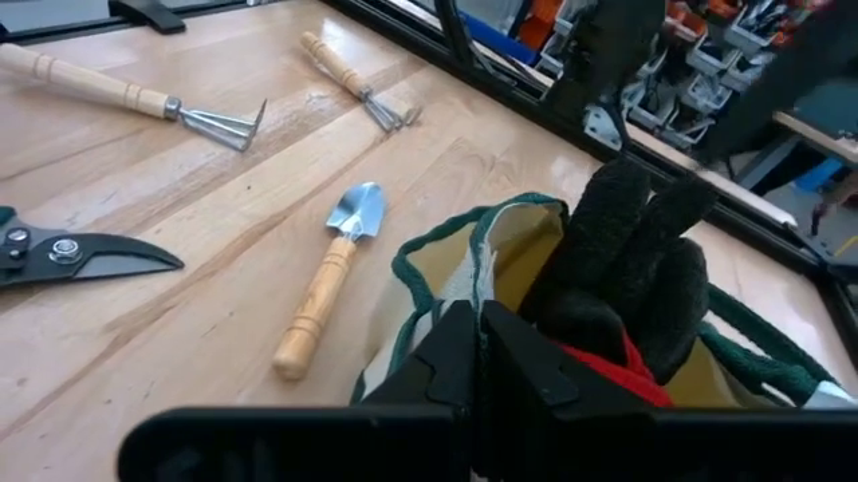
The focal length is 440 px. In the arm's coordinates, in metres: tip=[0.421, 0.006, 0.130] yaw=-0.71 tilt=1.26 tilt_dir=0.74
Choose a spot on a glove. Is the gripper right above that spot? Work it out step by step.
Glove: at (630, 268)
Going straight down, the gripper lands: below the image
Error right in the image ≈ 0.059 m
Error up in the image ≈ 0.037 m
Image right, in the arm's axes = (cos(yaw), sin(yaw)) = (cos(-0.71), sin(-0.71)) = (0.758, -0.652)
Image up, in the arm's axes = (-sin(yaw), cos(yaw)) = (0.652, 0.758)
Move = error right × image right + error up × image up = 0.059 × (0.758, -0.652) + 0.037 × (0.652, 0.758) = (0.069, -0.010) m
Target = tip + move = (0.421, 0.006) + (0.069, -0.010) = (0.490, -0.004) m
Distance to move = √(0.069² + (-0.010)²) = 0.070 m
Lined up (within 0.02 m)? 0.070 ≥ 0.02, so no
